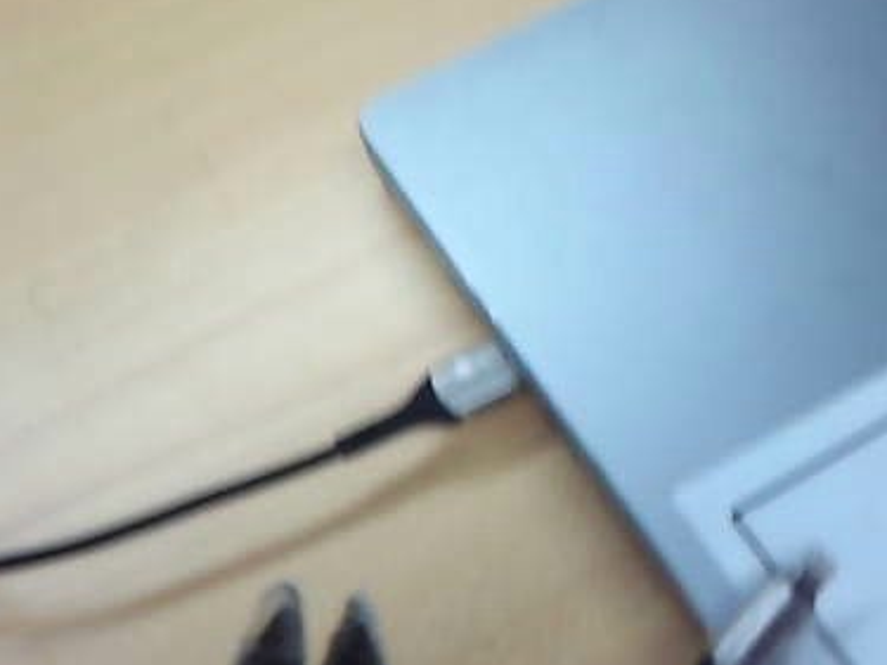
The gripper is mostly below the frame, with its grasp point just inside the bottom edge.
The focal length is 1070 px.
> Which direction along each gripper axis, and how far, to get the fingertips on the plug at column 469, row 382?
1.9 centimetres right, 6.3 centimetres down, 11.8 centimetres forward
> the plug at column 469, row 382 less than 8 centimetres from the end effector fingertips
Nope
